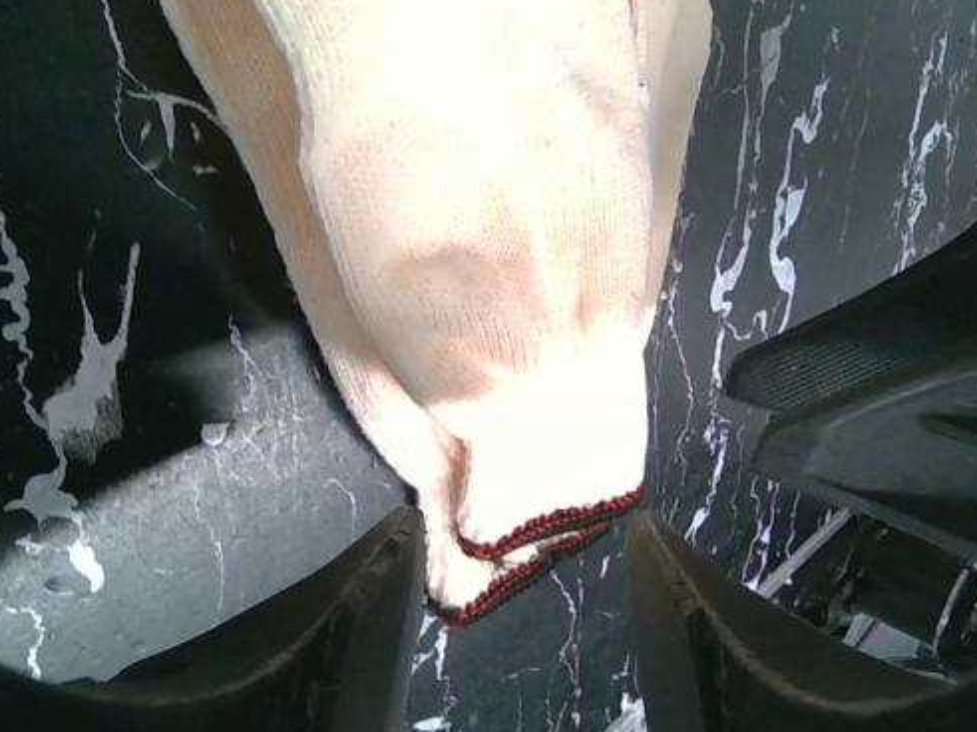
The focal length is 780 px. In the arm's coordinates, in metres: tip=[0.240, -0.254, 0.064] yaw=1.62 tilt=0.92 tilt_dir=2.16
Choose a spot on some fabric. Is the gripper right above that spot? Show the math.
Fabric: pixel (438, 122)
Going straight down, the gripper lands at: (376, 453)
Offset right in the image ≈ 0.013 m
Offset up in the image ≈ 0.070 m
Image right, in the arm's axes = (cos(yaw), sin(yaw)) = (cos(1.62), sin(1.62)) = (-0.049, 0.999)
Image up, in the arm's axes = (-sin(yaw), cos(yaw)) = (-0.999, -0.049)
Move = offset right × image right + offset up × image up = 0.013 × (-0.049, 0.999) + 0.070 × (-0.999, -0.049) = (-0.071, 0.010) m
New position = tip + move = (0.240, -0.254) + (-0.071, 0.010) = (0.169, -0.244) m
Length of the move = √((-0.071)² + 0.010²) = 0.072 m
Lined up (within 0.02 m)? 0.072 ≥ 0.02, so no
